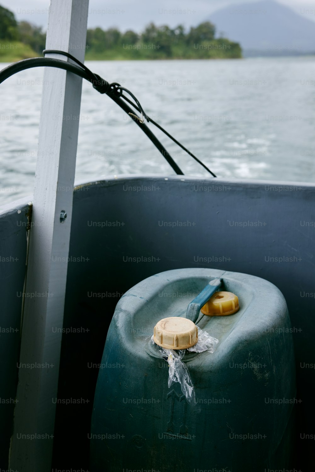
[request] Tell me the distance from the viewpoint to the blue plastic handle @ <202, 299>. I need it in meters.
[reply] 1.096 m
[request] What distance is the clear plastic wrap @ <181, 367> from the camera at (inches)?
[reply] 38.1 in
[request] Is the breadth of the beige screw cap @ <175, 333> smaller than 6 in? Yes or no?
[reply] Yes
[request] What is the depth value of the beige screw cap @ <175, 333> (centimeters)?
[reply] 97.2 cm
